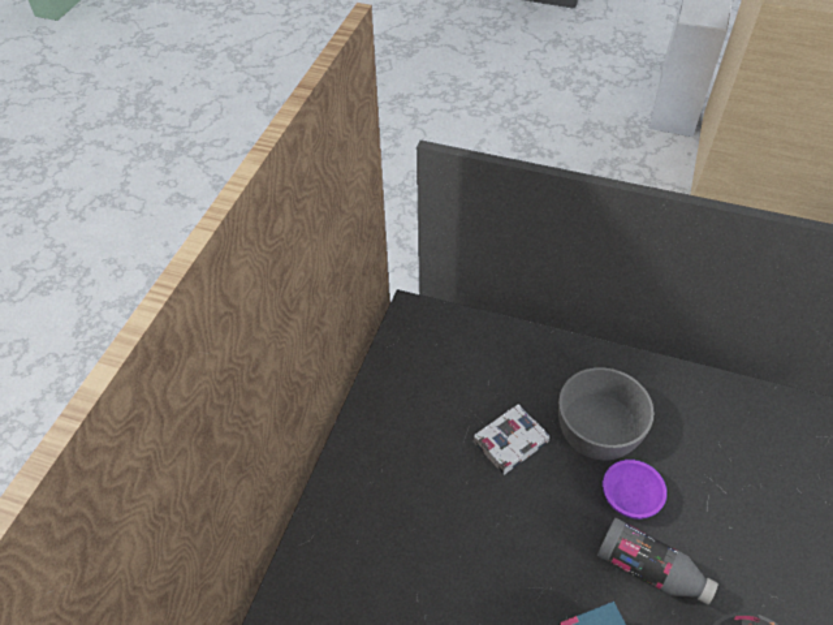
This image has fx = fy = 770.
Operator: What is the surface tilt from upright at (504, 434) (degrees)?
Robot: 90°
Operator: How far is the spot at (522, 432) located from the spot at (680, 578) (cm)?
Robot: 29.0cm
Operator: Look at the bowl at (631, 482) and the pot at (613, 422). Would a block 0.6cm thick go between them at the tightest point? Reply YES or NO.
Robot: YES
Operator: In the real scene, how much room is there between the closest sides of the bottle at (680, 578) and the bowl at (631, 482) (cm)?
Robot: 1.4cm
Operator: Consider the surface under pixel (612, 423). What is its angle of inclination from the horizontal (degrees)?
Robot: 0°
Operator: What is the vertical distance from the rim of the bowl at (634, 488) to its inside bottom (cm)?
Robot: 2.5cm
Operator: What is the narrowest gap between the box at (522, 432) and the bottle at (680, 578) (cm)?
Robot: 15.1cm
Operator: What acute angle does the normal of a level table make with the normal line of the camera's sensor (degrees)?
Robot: 39°
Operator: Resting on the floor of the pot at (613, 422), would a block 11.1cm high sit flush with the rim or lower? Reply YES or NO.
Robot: NO
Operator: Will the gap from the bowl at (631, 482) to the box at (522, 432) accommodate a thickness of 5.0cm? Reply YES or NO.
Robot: YES
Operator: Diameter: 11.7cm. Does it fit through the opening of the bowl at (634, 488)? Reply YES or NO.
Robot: NO
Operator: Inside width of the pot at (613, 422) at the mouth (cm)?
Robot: 12.8cm
